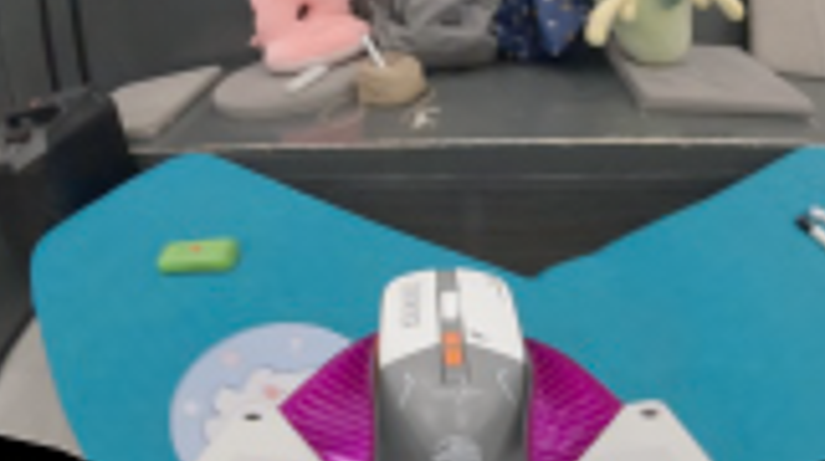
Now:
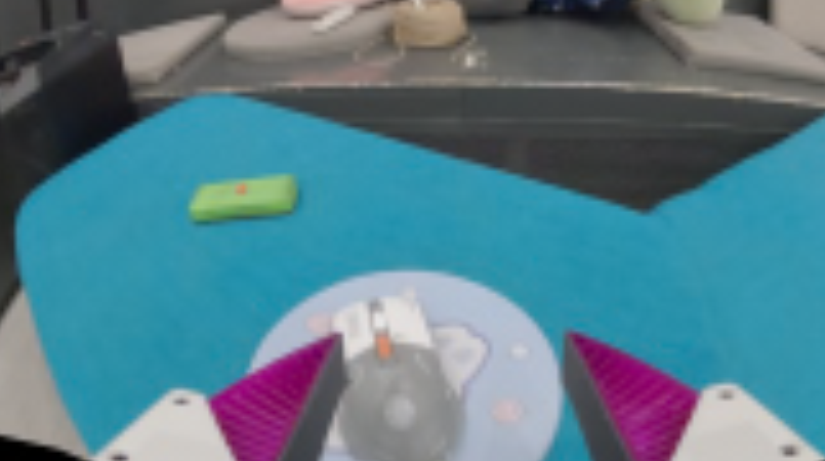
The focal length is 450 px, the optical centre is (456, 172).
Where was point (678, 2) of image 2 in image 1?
[639, 44]
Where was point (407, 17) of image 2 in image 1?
[369, 77]
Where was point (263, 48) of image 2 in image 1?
[244, 107]
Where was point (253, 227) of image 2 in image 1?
[203, 280]
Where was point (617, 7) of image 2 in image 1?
[581, 52]
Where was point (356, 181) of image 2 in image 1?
[287, 243]
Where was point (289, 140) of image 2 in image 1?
[246, 203]
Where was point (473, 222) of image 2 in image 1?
[367, 284]
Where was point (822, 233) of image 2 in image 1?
[723, 298]
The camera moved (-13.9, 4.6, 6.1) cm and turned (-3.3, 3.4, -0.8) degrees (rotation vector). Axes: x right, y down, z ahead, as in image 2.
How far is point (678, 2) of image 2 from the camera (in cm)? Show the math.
In image 1: (639, 44)
Lens distortion: too large to triangulate
Depth by eye ≈ 87.2 cm
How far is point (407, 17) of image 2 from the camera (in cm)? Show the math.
In image 1: (369, 77)
Lens distortion: small
With the camera's turn undone = (369, 77) rotated by (3.3, -3.4, 0.8) degrees = (341, 47)
Disparity in x = 341 − 407 = -66 px
Pixels from centre = 341 − 456 = -115 px
Depth = (focal length × move right − pixels from centre × move ahead) / disparity = (450 × (-13.9) − (-115) × 6.1) / (-66) = (-6255 − (-701.5)) / (-66) = -5553.5 / (-66) = 84.1 cm
